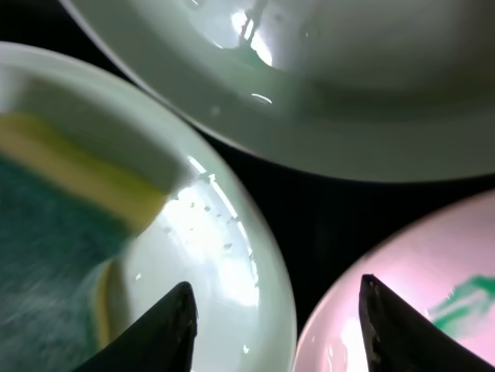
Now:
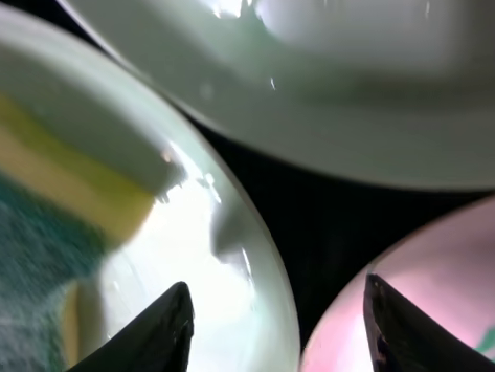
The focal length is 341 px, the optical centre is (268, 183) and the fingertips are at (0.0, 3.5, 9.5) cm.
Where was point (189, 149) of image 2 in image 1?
[196, 153]
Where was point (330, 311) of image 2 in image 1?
[325, 298]
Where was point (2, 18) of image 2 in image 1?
[42, 56]
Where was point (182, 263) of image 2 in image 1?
[193, 249]
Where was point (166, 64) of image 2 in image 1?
[181, 90]
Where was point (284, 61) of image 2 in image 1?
[278, 82]
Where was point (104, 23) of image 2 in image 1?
[128, 60]
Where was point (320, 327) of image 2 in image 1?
[317, 311]
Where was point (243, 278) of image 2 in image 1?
[249, 261]
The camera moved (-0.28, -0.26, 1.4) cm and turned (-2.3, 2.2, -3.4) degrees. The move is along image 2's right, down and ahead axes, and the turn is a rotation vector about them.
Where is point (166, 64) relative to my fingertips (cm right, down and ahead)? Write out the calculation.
Same point in image 1: (181, 90)
Lens distortion: small
Corrected for the turn = (181, 90) rotated by (2.3, -2.2, 3.4) degrees = (172, 69)
Shift in x = 172 - 166 = 6 px, too small to triangulate
Depth by eye: about 8.7 cm
Right of the camera = (x - centre x) * depth / focal length = (166 - 268) * 8.7 / 341 = -2.6 cm
Down from the camera = (y - centre y) * depth / focal length = (64 - 183) * 8.7 / 341 = -3.0 cm
Offset = (right, down, depth) - fingertips = (-2.6, -3.0, 8.7) - (0.0, 3.5, 9.5) = (-2.6, -6.5, -0.8) cm
Would closing now pinch that exact spot? no
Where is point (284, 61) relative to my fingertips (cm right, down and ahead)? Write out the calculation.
Same point in image 1: (278, 82)
Lens distortion: small, but there's too little parallax to triangulate reliably
Depth by eye: about 8.6 cm
Right of the camera = (x - centre x) * depth / focal length = (284 - 268) * 8.6 / 341 = 0.4 cm
Down from the camera = (y - centre y) * depth / focal length = (61 - 183) * 8.6 / 341 = -3.1 cm
Offset = (right, down, depth) - fingertips = (0.4, -3.1, 8.6) - (0.0, 3.5, 9.5) = (0.4, -6.6, -0.9) cm
Would closing now pinch that exact spot? no
